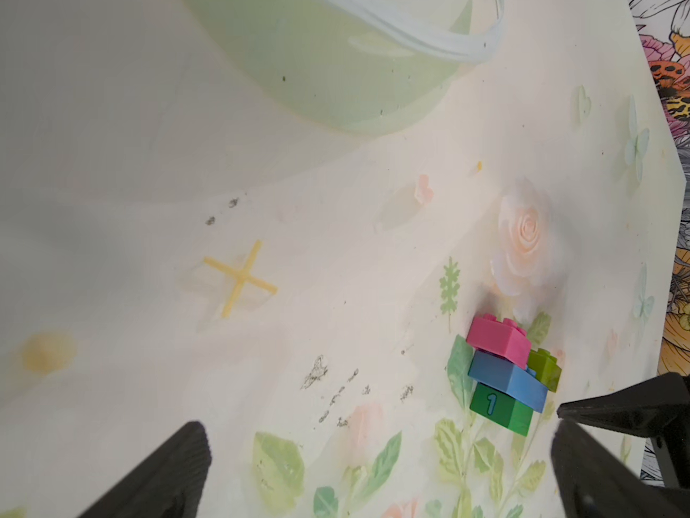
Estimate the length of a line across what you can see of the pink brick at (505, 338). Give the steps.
Physical size ≈ 4.3 cm
Endpoints: (472, 324), (530, 349)
Size in the image = √((530 − 472)² + (349 − 324)²) = 63 px
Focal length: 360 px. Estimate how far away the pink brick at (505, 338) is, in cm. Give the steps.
Depth = focal length × physical size / size in the image = 360 × 4.3 / 63 = 24.6 cm
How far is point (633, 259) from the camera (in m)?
0.51
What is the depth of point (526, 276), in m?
0.31
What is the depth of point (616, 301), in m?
0.47
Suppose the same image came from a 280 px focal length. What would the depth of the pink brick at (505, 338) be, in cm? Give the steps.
Depth = focal length × physical size / size in the image = 280 × 4.3 / 63 = 19.1 cm
